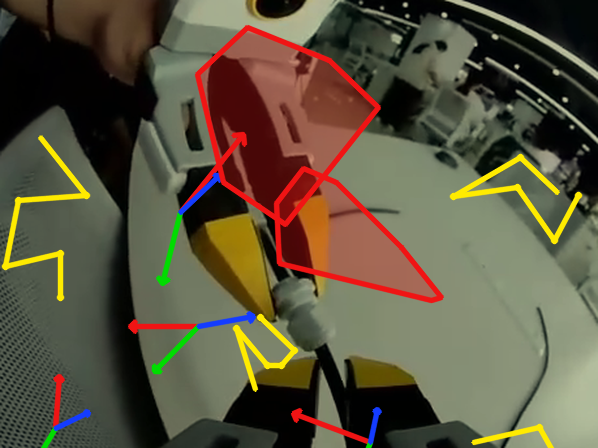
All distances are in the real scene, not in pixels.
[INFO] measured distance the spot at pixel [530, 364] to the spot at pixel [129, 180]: 73.7 cm
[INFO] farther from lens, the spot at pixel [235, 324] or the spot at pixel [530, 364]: the spot at pixel [530, 364]
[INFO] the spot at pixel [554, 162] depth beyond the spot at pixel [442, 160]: 122.0 cm
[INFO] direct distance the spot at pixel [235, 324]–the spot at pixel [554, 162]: 358.6 cm
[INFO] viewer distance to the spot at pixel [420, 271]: 40.4 cm
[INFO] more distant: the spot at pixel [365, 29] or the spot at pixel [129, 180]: the spot at pixel [365, 29]
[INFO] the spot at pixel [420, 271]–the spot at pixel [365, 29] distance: 545.7 cm
